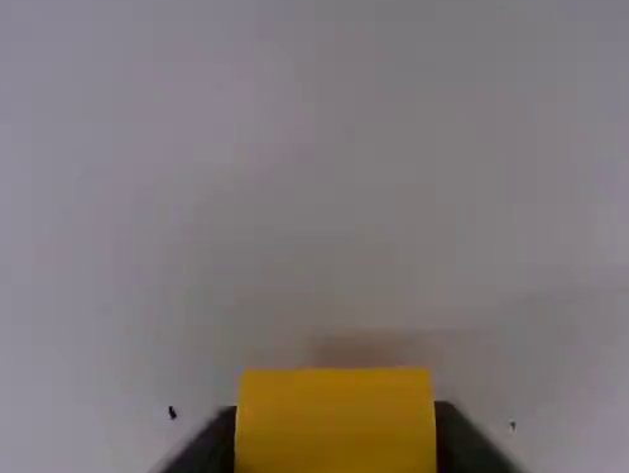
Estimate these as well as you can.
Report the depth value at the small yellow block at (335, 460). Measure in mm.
Roughly 74 mm
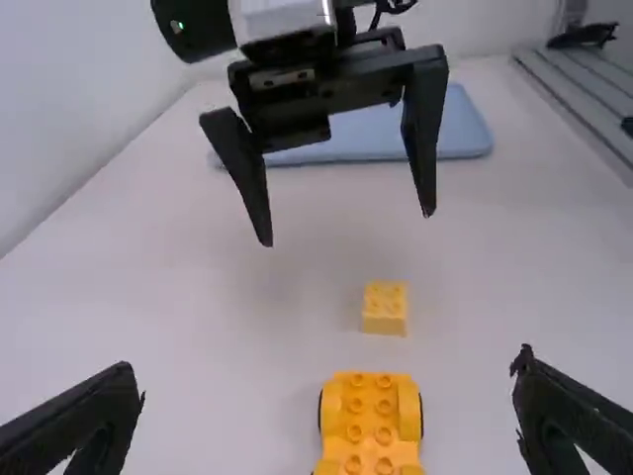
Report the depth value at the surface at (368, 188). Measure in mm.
Roughly 455 mm
